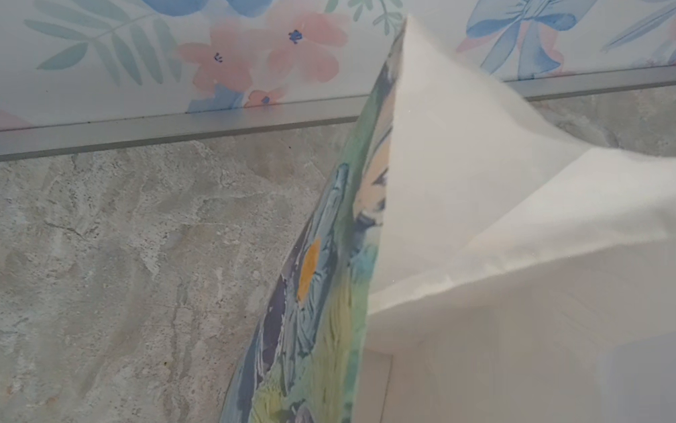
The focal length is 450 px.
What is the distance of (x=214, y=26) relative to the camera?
1.216 ft

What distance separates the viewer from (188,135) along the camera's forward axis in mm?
407

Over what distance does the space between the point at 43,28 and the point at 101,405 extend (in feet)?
0.82

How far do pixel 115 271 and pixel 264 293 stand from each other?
11.5cm

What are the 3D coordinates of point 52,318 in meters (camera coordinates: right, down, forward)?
(-0.207, 0.073, 0.315)

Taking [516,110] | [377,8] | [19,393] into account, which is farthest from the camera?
[377,8]

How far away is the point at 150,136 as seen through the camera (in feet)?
1.31

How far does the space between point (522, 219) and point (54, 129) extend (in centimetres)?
38.8

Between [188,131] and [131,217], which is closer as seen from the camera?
[131,217]

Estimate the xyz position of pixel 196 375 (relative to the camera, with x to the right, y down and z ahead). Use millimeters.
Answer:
(-105, 114, 319)

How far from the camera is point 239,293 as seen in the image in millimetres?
353

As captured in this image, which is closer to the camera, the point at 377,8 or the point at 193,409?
the point at 193,409

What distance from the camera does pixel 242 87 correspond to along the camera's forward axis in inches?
16.97

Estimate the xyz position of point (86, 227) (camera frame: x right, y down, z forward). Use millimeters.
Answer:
(-197, 13, 350)

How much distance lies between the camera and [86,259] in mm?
339

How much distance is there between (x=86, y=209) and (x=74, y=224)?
1.4cm

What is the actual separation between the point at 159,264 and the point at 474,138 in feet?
0.94

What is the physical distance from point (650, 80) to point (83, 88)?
25.13 inches

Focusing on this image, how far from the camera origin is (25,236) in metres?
0.34

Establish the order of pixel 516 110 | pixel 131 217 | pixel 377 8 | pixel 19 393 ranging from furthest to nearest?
pixel 377 8, pixel 131 217, pixel 19 393, pixel 516 110

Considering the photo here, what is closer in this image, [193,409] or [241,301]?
[193,409]

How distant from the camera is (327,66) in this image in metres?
0.44

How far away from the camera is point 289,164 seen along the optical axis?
41.4 centimetres
